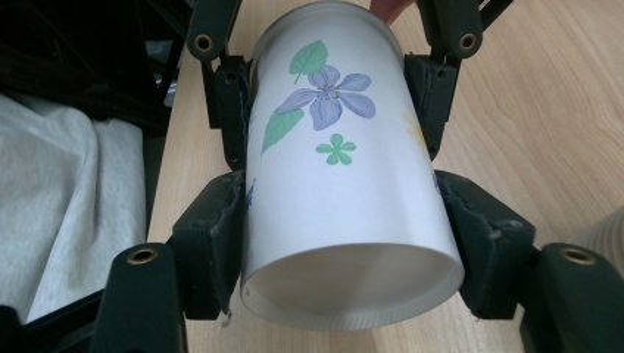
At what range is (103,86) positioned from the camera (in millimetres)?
301

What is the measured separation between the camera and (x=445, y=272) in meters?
0.069

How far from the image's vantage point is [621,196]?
18.1cm

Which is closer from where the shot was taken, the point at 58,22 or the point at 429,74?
the point at 429,74

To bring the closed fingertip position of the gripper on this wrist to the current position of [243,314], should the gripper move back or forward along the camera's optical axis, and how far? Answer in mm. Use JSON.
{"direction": "forward", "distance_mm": 68}

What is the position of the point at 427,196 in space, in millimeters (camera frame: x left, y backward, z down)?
(-26, -70, 4)

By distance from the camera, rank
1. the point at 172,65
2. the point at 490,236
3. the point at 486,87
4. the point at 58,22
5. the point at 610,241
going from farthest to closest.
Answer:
the point at 172,65, the point at 58,22, the point at 486,87, the point at 610,241, the point at 490,236

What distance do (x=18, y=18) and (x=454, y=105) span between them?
1.230 feet

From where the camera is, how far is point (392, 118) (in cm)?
7.7

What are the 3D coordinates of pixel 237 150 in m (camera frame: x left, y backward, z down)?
(0.026, -0.113, -0.009)

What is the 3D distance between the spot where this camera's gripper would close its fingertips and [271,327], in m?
0.102

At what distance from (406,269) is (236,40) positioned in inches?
11.96

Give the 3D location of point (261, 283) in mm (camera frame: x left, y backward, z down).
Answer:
(11, -69, 23)

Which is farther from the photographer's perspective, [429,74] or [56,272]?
[56,272]

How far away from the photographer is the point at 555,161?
19.8cm

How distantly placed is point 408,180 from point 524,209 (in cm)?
15.7

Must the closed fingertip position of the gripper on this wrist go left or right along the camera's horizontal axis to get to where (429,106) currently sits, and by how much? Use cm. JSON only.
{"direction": "right", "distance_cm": 3.0}

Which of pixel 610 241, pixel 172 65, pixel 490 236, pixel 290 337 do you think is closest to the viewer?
pixel 490 236

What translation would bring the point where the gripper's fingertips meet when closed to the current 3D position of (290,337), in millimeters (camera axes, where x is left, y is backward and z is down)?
(20, -58, 78)

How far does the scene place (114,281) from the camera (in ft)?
0.185

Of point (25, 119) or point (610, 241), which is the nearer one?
point (610, 241)

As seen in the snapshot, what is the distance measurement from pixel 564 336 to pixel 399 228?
3.0 centimetres

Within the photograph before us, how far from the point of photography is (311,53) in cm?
8.4

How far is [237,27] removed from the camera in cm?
32.3

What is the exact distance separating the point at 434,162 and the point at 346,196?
0.166 metres

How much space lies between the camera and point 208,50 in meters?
0.093
